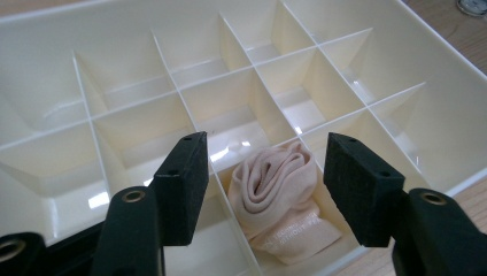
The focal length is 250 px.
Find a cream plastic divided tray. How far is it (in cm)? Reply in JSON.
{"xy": [129, 74], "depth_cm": 21.3}
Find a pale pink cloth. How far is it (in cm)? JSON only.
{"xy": [275, 177], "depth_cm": 13.2}
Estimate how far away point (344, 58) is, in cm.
22.9
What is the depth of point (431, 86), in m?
0.183
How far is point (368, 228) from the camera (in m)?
0.073
